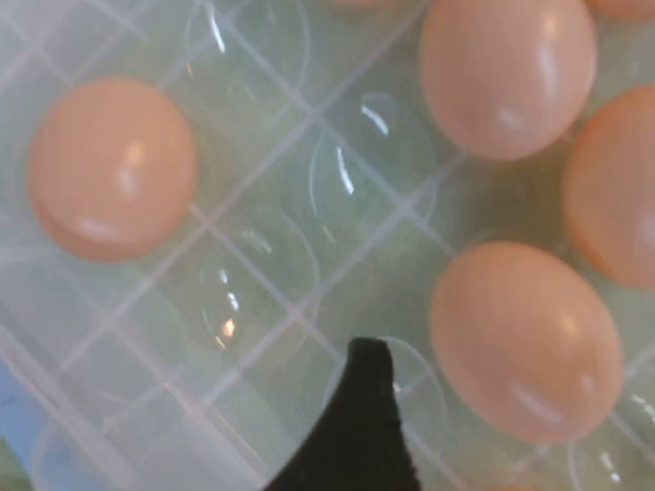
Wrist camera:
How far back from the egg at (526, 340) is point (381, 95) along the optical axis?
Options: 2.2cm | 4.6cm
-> 4.6cm
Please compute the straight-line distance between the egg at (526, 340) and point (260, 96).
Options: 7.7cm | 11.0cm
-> 11.0cm
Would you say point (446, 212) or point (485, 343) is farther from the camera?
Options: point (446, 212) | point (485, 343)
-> point (446, 212)
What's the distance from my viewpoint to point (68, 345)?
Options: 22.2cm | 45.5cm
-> 22.2cm
